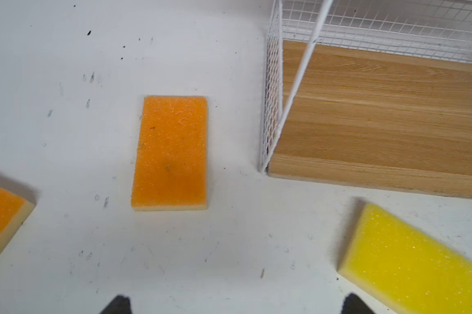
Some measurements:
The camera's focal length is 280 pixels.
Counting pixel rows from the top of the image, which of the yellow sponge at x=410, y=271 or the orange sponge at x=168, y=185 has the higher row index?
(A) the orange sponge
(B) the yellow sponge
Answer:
(B) the yellow sponge
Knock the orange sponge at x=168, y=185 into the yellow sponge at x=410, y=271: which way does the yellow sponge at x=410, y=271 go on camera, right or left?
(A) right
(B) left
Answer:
(A) right
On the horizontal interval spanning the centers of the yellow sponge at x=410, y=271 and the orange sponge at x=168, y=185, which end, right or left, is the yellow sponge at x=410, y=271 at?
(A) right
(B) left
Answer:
(A) right
